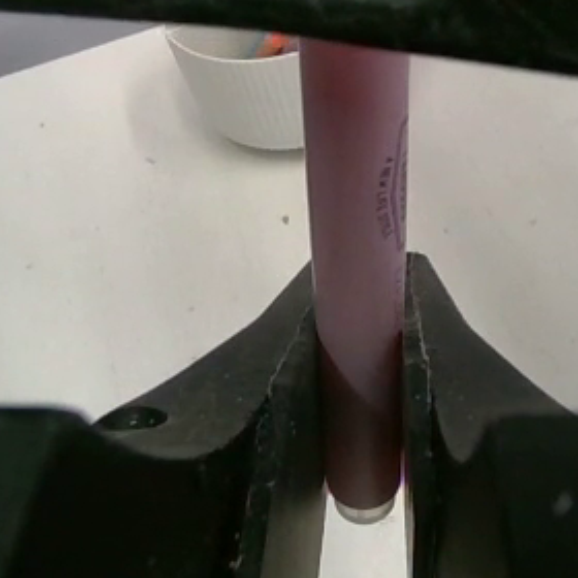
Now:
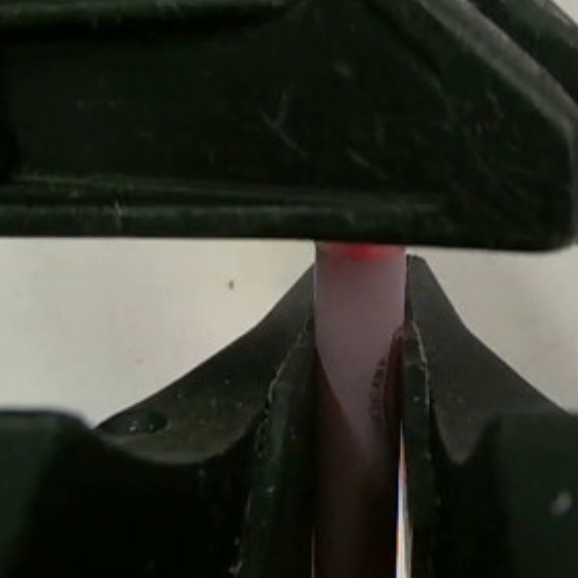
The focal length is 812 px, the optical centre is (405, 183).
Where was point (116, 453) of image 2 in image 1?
on the gripper
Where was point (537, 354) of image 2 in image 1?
out of view
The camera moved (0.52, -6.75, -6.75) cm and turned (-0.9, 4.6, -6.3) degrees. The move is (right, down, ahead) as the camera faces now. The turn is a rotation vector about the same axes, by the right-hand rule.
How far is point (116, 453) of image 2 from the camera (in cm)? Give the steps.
Same point in image 1: it moves with the camera, so can't triangulate
Depth by eye ≈ 4.0 cm
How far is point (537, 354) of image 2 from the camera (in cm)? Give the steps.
Same point in image 1: out of view, so can't triangulate
Depth by eye ≈ 53.8 cm
